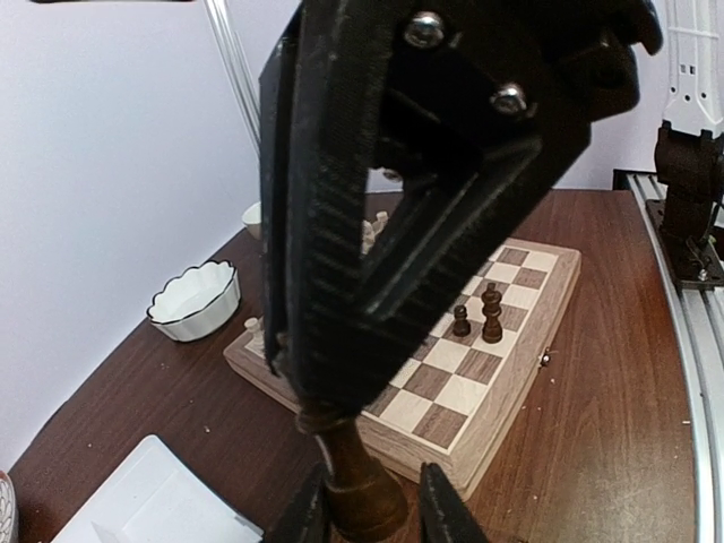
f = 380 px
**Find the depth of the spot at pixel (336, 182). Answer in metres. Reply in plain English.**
The spot at pixel (336, 182) sits 0.055 m from the camera.

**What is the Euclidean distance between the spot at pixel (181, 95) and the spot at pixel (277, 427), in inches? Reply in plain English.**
The spot at pixel (181, 95) and the spot at pixel (277, 427) sit about 24.8 in from each other.

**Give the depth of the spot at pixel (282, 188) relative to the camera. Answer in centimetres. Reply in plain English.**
The spot at pixel (282, 188) appears at a camera distance of 7.3 cm.

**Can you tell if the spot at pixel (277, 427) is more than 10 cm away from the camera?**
Yes

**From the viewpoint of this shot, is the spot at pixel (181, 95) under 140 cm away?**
Yes

